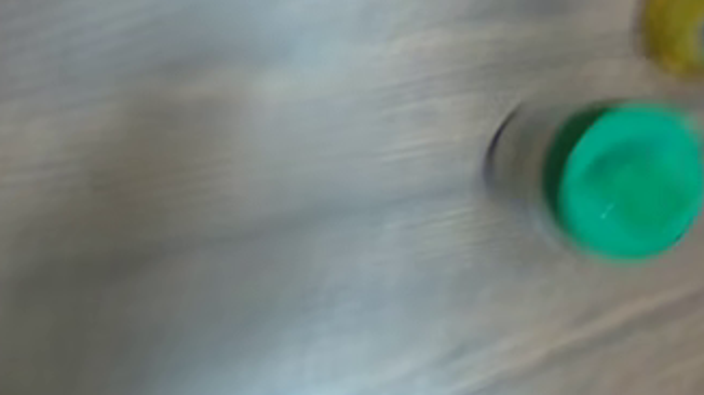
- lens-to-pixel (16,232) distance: 33 centimeters
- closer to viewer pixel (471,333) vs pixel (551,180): pixel (551,180)
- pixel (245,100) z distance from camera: 34 centimeters
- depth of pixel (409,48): 35 centimeters
